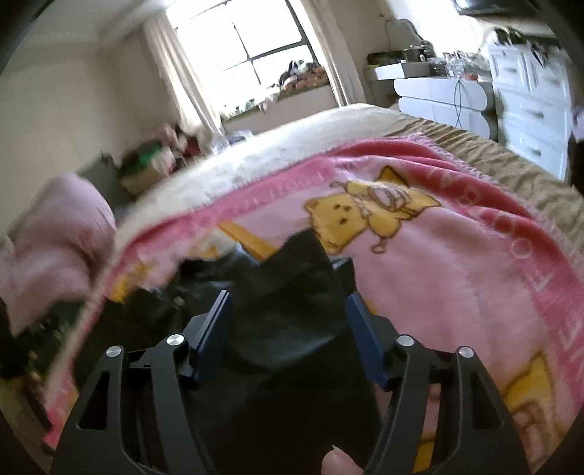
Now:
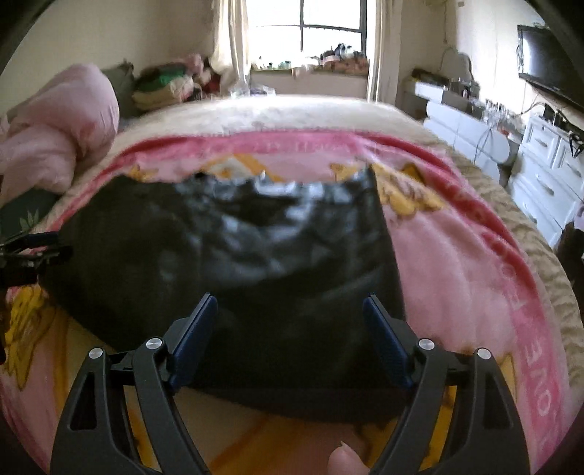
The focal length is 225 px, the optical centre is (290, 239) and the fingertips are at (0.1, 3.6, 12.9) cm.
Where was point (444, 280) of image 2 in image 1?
[445, 302]
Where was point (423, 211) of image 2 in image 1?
[408, 221]
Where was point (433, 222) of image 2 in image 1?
[421, 230]
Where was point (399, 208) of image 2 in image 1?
[382, 228]
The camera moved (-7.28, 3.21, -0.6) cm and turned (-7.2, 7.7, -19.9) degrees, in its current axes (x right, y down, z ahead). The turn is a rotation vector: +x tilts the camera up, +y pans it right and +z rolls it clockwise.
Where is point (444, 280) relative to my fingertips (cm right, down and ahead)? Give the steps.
Same point in image 1: (445, 302)
Lens distortion: too large to triangulate
Depth by eye ≈ 20.0 cm
Right of the camera ≈ 16.9 cm
Down from the camera ≈ 4.5 cm
Offset = (right, down, depth) − fingertips = (16.9, 4.5, 20.0) − (0.1, 3.6, 12.9) = (16.8, 0.9, 7.1) cm
If I closed now, would that point be between the fingertips? no
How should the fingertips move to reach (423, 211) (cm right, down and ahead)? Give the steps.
Same point in image 1: (408, 221)
Lens distortion: too large to triangulate
Depth by eye ≈ 29.2 cm
Right of the camera ≈ 19.9 cm
Down from the camera ≈ -4.2 cm
Offset = (right, down, depth) − fingertips = (19.9, -4.2, 29.2) − (0.1, 3.6, 12.9) = (19.8, -7.8, 16.3) cm
If I closed now, would that point be between the fingertips? no
